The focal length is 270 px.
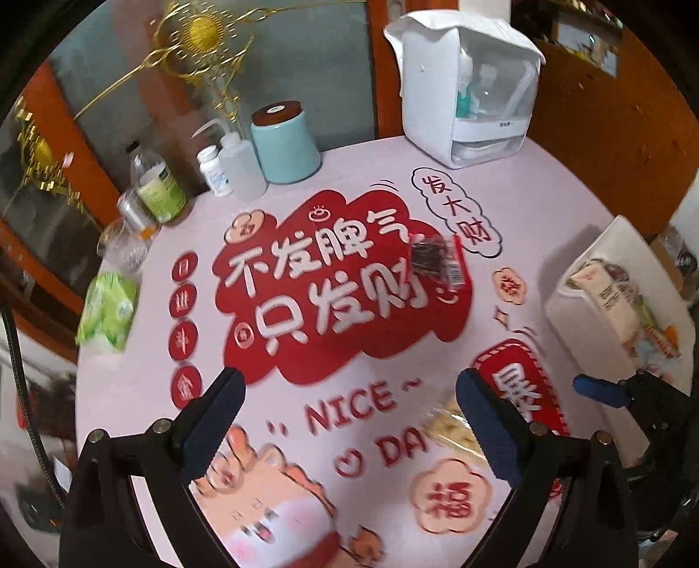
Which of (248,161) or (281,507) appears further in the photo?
(248,161)

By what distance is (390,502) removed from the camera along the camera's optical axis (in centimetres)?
19.9

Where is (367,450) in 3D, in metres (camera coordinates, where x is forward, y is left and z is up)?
(0.229, -0.019, -0.149)

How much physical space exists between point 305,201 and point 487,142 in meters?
0.342

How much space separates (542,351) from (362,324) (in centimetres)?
22.1

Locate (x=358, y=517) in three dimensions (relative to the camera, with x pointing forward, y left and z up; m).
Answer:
(0.194, -0.011, -0.212)

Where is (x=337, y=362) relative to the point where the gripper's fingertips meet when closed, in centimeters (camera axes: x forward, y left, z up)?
(14.7, 1.1, -3.5)

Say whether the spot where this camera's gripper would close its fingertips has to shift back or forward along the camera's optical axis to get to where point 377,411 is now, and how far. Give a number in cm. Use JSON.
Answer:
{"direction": "forward", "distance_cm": 11.7}

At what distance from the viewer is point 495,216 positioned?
361 millimetres

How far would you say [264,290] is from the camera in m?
0.333

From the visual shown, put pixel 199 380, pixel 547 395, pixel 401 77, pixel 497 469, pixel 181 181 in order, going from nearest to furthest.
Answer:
pixel 497 469 < pixel 547 395 < pixel 199 380 < pixel 401 77 < pixel 181 181

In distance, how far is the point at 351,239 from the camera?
0.360 meters

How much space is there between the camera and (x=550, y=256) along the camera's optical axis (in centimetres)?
31.5

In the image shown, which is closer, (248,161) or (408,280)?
(408,280)

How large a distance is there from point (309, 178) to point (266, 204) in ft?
0.295

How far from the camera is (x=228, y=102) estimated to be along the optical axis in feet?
1.189

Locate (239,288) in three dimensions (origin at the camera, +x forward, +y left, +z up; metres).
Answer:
(0.339, 0.144, 0.011)

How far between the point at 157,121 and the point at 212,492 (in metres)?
0.597

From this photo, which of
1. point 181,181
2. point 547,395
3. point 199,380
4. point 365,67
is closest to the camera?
point 547,395

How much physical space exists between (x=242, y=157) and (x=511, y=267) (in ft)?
1.429

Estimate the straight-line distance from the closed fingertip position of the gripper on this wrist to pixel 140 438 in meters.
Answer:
0.099

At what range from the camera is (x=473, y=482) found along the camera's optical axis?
0.646ft

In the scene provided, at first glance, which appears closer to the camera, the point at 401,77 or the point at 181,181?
the point at 401,77

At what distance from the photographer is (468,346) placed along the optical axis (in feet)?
0.885

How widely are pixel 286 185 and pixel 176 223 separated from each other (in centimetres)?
22.9

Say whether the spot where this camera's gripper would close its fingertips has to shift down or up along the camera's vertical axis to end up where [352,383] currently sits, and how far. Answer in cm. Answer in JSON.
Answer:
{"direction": "down", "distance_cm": 5.4}

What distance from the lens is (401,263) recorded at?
33.2 cm
